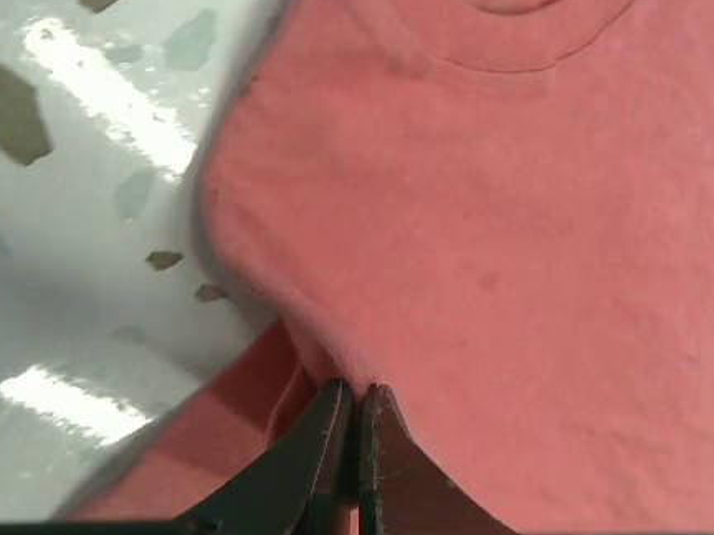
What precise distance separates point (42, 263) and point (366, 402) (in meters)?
0.08

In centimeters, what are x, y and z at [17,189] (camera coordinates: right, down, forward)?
(-7.2, -1.7, 14.1)

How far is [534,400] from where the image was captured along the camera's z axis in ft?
0.84

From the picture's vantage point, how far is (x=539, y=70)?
0.22 meters

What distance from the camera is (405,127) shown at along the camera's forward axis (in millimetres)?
191

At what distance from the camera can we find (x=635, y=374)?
290 millimetres

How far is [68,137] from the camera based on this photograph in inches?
5.68

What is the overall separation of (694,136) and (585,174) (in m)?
0.07

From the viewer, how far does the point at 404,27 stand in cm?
18.0

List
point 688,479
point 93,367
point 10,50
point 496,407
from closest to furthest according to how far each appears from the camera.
point 10,50 → point 93,367 → point 496,407 → point 688,479

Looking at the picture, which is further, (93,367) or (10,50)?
(93,367)

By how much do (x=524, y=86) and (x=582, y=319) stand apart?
103 mm

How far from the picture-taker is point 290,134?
6.74 inches

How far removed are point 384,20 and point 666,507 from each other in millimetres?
285

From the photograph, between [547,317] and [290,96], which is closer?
[290,96]

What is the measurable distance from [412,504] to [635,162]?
0.22 metres

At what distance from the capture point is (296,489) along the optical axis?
0.09 m

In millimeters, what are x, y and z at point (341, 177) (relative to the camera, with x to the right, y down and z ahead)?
(-4, -25, 184)

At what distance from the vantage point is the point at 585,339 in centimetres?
26.7

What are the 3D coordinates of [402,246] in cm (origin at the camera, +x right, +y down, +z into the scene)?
(1.4, -0.6, 20.3)

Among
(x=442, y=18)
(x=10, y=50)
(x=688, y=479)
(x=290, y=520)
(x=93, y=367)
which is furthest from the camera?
(x=688, y=479)

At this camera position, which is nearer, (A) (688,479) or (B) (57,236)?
(B) (57,236)
